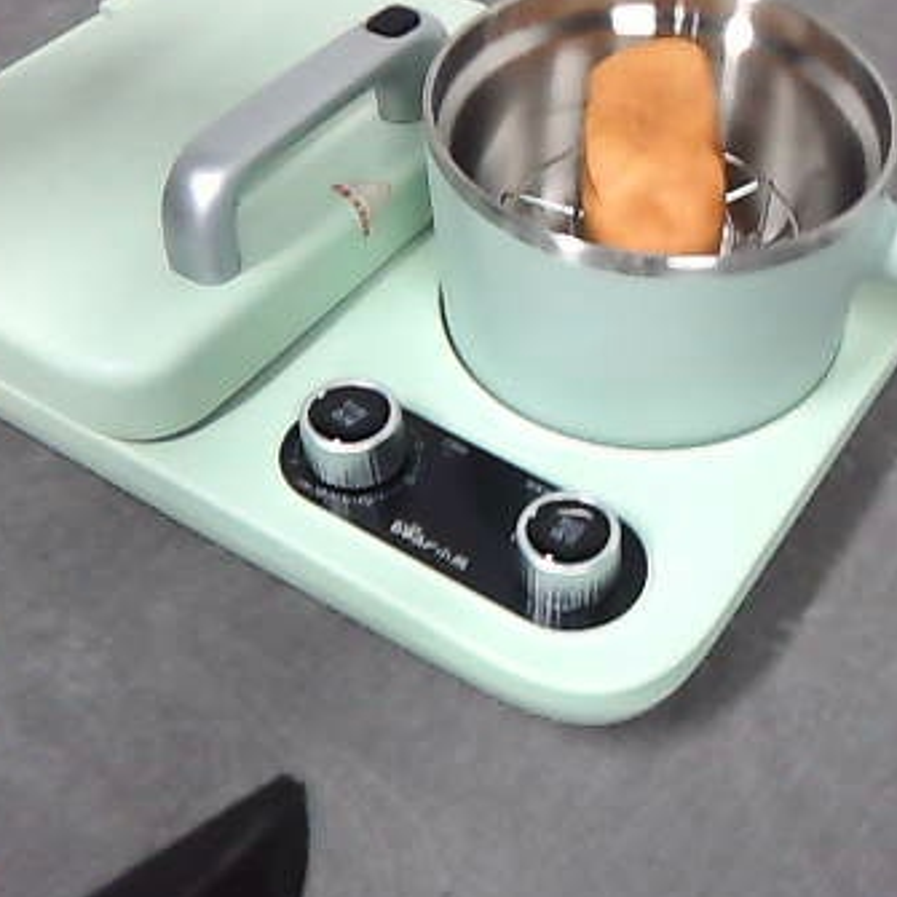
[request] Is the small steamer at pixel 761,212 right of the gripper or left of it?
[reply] Right, that's it.
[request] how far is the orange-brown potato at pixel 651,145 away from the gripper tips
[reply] Around 30.9 centimeters to the orange-brown potato at pixel 651,145.
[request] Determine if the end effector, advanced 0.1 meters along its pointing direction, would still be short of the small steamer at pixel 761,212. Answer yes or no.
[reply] Yes.
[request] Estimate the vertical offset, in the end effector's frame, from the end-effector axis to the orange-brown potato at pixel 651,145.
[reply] The up/down move of the end effector in its own frame that lines it up with the orange-brown potato at pixel 651,145 is 4.5 centimeters up.
